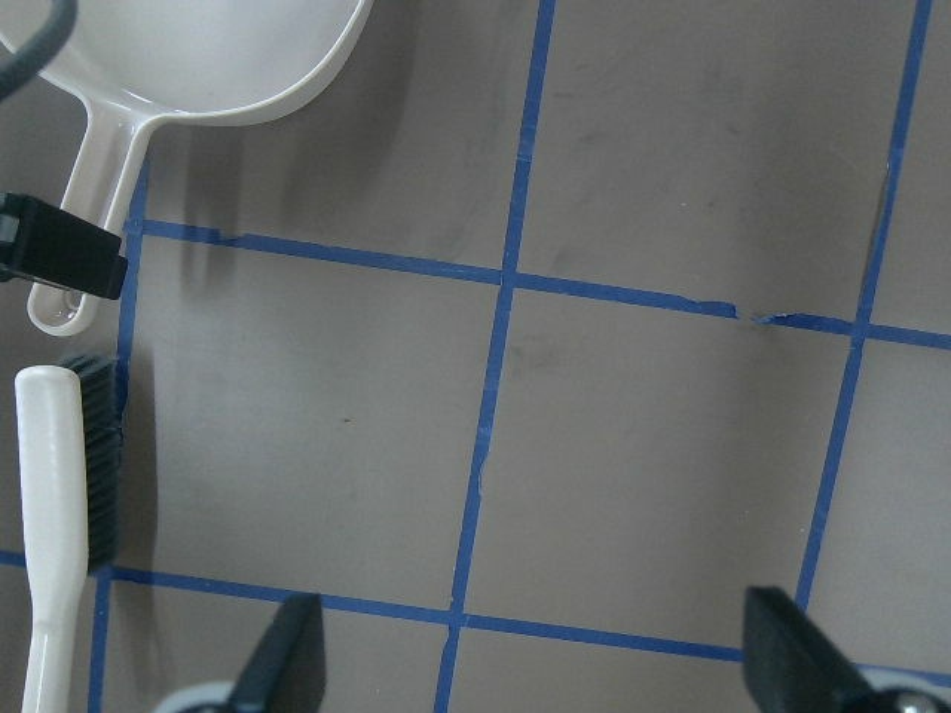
Euclidean distance, fingertips → the brush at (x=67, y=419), in centimeters?

About 35.6 centimeters

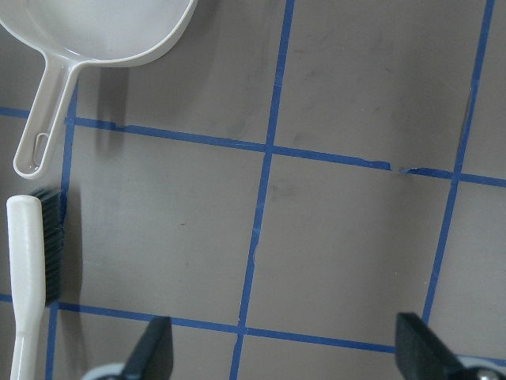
Euclidean distance, fingertips → the brush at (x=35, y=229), in centimeters?

About 35.6 centimeters

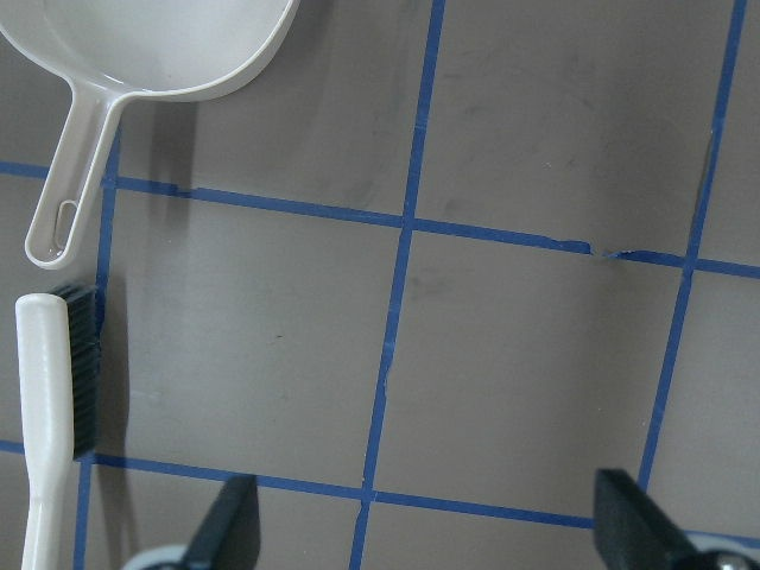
Euclidean distance, fingertips → the brush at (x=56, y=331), in centimeters?

About 35.5 centimeters

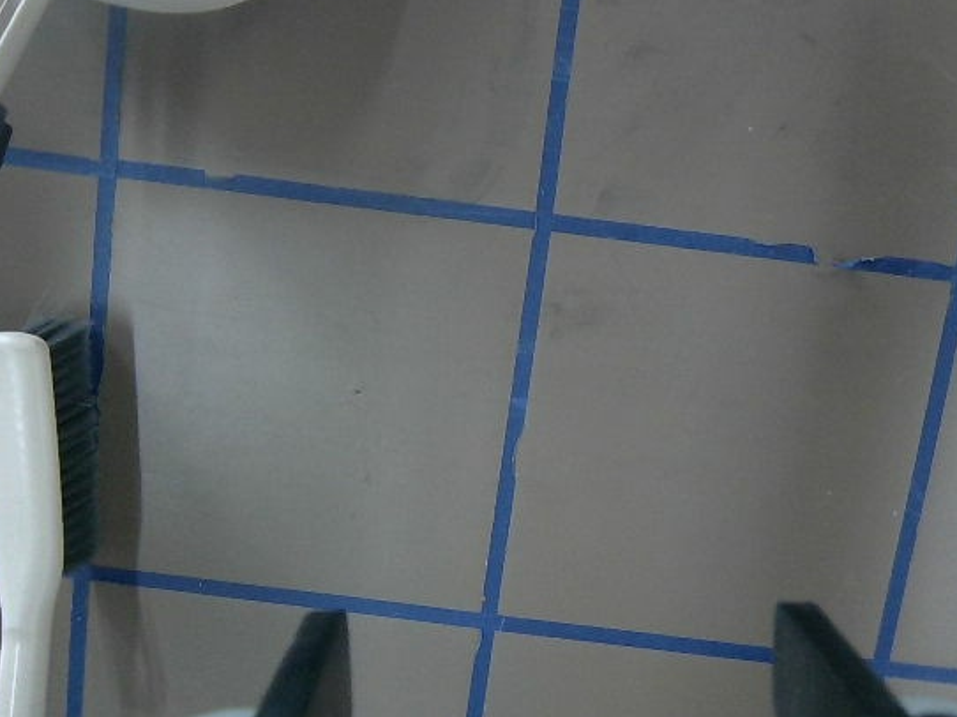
Euclidean distance, fingertips → the brush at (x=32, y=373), in centimeters?

About 35.9 centimeters

